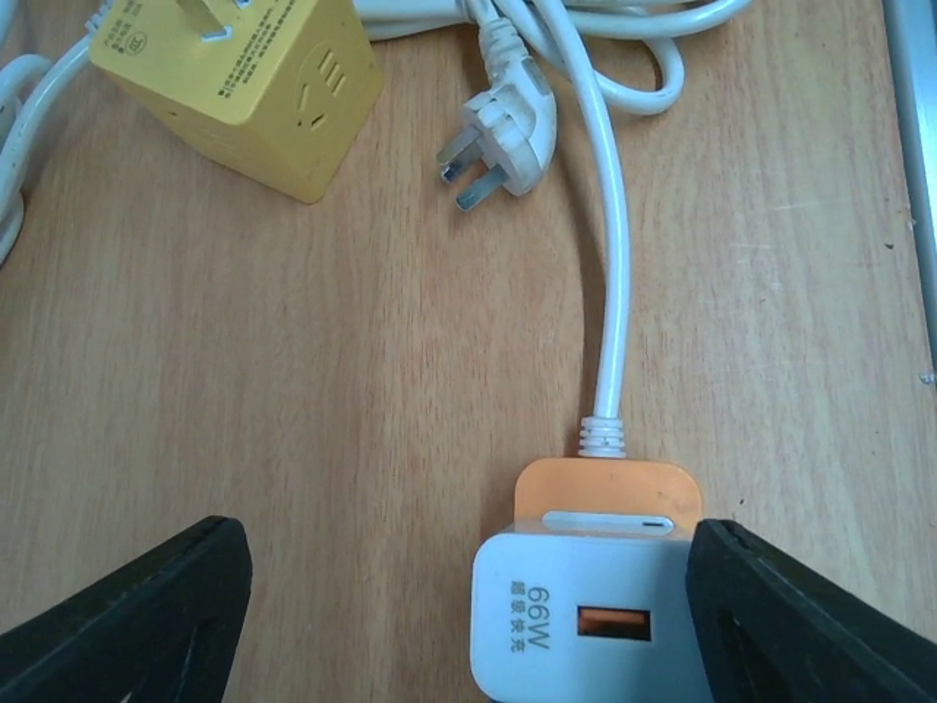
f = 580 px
I need to line up with the white plug at <508, 120>. How far sideways in cm? A rough figure will do. Reply in plain English.
Answer: In the left-right direction, the white plug at <508, 120> is displaced from the claw by 1 centimetre to the right.
Exercise: find the lateral displacement from the fingertips to the yellow cube adapter at <265, 84>. In cm, please. A rough figure will do. Reply in plain English.
Answer: To be in line with the yellow cube adapter at <265, 84>, the fingertips should slide 6 centimetres to the left.
What advance is still needed to bring the fingertips level with the yellow cube adapter at <265, 84> in cm? A rough figure will do. Reply in plain English.
Answer: The approach-axis offset between the TCP and the yellow cube adapter at <265, 84> is 11 centimetres.
what depth is the white plug at <508, 120> at
In cm, please. A rough figure will do. Reply in plain English.
Answer: Along the camera's viewing axis, the white plug at <508, 120> is 17 centimetres out.
